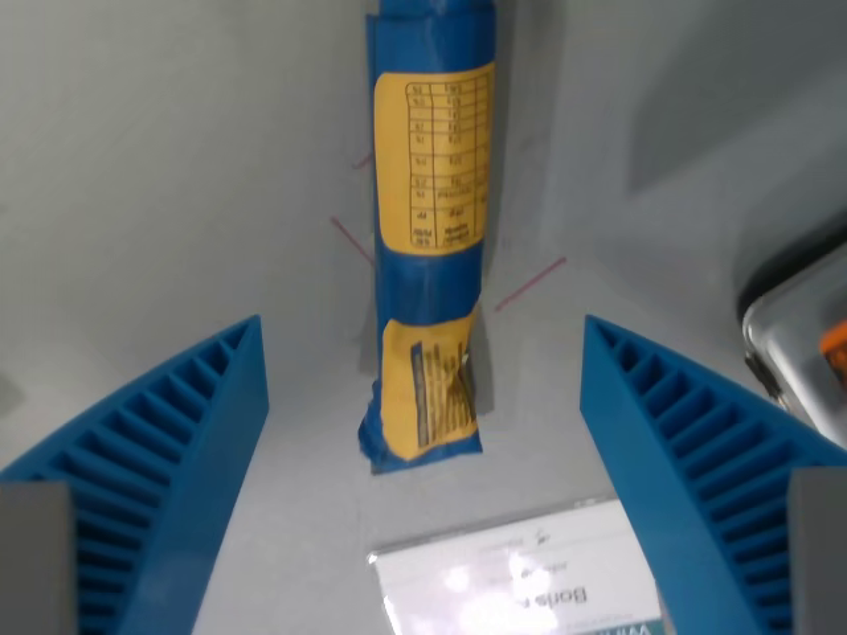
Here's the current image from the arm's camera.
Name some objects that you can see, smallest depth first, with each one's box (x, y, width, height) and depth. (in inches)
1. blue yellow wrapper tube: [359, 0, 136, 472]; 8.1 in
2. metal tin: [742, 245, 105, 202]; 9.8 in
3. white name badge: [369, 500, 297, 135]; 12.2 in

